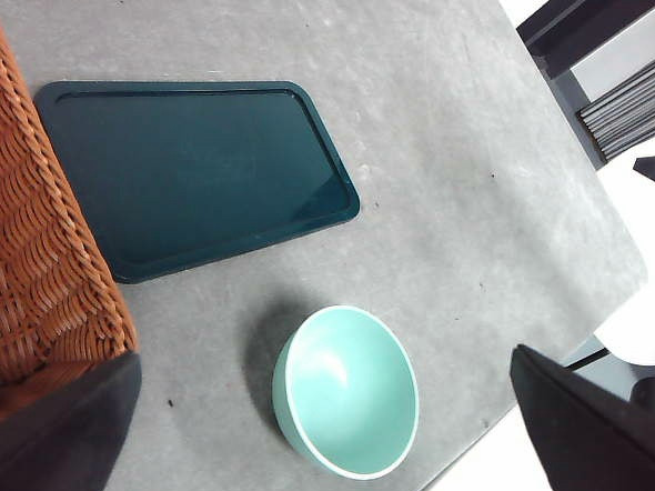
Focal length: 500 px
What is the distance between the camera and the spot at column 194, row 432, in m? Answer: 0.341 m
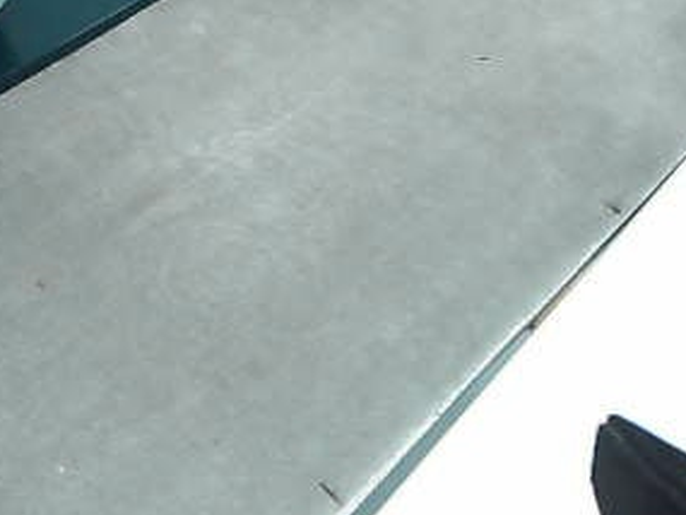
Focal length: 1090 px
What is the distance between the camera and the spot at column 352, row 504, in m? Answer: 0.418 m
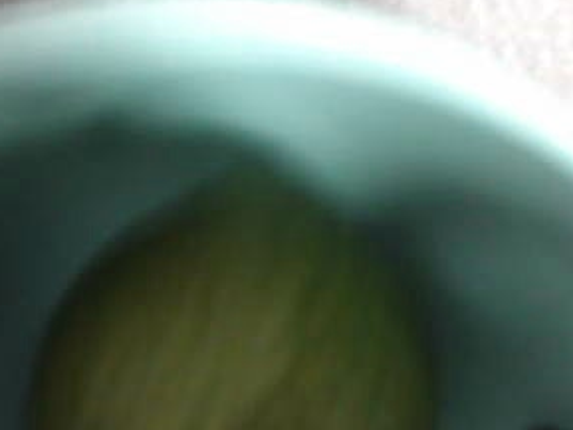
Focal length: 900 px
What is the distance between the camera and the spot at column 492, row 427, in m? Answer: 0.135 m
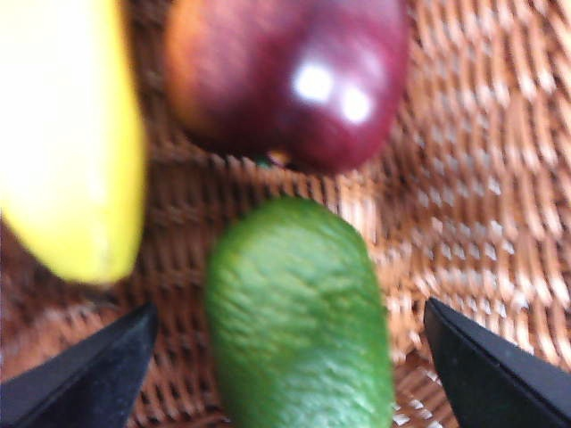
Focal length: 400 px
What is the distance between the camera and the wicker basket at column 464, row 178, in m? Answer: 0.135 m
